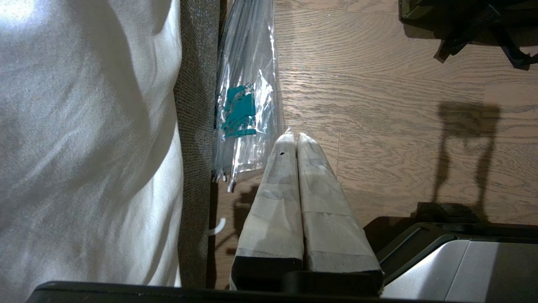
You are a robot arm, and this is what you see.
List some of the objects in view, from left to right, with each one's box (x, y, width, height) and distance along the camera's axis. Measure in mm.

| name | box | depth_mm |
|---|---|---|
| white bed sheet | [0, 0, 183, 302] | 164 |
| clear plastic bag | [213, 0, 72, 192] | 498 |

